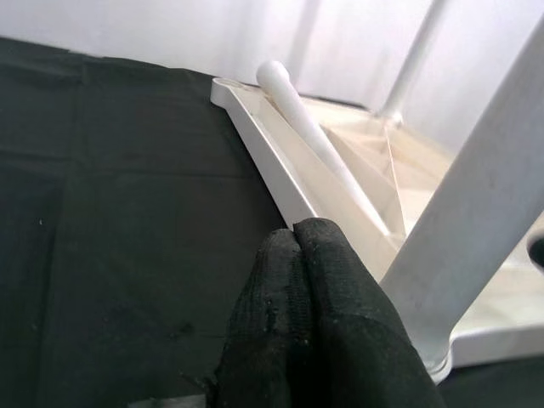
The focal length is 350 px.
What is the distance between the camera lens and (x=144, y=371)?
7.00 inches

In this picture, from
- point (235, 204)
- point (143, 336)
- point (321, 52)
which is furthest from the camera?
point (321, 52)

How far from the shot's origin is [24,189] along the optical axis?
26.5 cm

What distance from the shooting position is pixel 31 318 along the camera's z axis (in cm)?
18.4

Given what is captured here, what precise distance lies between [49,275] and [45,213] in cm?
6.2

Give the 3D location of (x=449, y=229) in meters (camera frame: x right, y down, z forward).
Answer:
(0.077, 0.011, 0.153)

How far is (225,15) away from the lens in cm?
65.2

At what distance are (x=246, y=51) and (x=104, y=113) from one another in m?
0.381

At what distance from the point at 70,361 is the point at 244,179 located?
237mm

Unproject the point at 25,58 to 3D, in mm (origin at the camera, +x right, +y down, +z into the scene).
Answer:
(-364, -212, 503)

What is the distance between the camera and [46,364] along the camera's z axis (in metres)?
0.168

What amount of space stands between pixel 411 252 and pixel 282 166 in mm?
182

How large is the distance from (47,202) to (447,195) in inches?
10.61

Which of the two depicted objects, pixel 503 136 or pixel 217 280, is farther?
pixel 217 280

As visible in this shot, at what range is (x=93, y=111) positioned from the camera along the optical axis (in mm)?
416

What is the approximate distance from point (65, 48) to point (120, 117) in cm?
28.1

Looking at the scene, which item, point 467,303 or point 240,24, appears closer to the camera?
point 467,303

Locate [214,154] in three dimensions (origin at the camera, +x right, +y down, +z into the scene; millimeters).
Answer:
(-70, -57, 405)

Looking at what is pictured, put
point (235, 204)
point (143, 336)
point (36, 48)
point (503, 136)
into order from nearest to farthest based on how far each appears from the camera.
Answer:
point (503, 136) < point (143, 336) < point (235, 204) < point (36, 48)

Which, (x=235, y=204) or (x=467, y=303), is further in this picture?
(x=235, y=204)

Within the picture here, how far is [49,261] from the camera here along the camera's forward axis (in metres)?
0.217

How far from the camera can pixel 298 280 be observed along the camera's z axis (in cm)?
6.9

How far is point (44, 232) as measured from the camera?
0.235 m
